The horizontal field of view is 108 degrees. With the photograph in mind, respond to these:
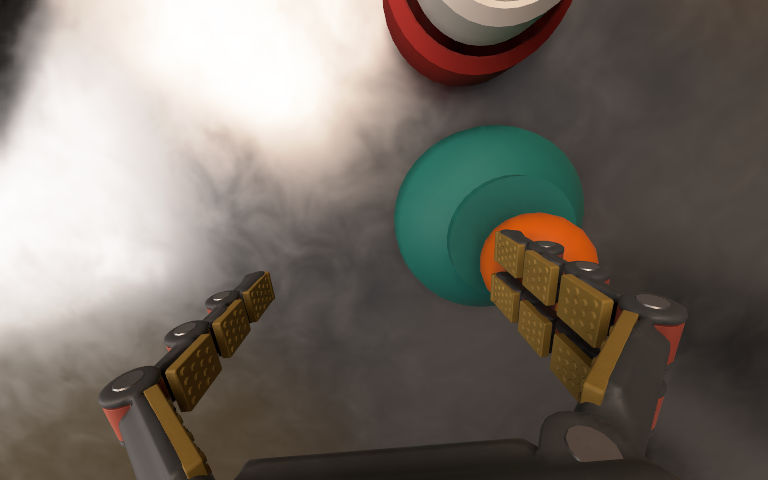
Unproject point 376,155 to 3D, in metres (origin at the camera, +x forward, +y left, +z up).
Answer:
(0.276, 0.007, 0.084)

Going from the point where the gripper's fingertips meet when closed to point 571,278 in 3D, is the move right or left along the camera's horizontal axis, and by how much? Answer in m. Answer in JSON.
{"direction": "right", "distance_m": 0.069}

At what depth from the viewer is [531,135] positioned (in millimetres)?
236

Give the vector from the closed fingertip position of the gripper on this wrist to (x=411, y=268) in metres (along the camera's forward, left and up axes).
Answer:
(0.105, -0.028, -0.007)

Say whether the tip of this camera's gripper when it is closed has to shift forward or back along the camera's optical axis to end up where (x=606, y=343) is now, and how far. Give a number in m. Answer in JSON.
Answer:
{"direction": "back", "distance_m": 0.099}

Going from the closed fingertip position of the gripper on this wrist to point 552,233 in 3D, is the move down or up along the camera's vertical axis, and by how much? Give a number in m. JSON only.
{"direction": "up", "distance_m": 0.025}

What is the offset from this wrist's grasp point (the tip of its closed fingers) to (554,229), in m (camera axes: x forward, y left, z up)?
(-0.005, -0.100, 0.027)

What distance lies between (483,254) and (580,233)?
0.185 feet

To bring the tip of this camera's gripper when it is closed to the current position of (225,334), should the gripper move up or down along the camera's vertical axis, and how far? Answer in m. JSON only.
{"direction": "down", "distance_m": 0.019}

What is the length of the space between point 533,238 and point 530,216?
0.02 meters

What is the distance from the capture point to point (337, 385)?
36.2 cm

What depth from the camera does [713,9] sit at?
0.24 m

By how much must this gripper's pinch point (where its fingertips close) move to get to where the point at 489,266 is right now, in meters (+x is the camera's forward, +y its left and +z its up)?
(0.012, -0.069, 0.004)

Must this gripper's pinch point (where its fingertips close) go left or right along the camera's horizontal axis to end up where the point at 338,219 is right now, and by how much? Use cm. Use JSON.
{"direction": "left", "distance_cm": 4.7}

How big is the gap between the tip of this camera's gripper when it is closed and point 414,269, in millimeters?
108

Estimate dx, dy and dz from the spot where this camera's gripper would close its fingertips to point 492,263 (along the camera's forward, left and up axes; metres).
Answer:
(0.010, -0.070, 0.006)

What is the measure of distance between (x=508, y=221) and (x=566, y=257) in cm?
4.2

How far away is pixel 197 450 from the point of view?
0.213ft

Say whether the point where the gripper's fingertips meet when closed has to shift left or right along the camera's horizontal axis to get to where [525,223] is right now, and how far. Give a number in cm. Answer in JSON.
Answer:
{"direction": "right", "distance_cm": 8.8}

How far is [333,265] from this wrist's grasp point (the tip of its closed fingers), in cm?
15.4
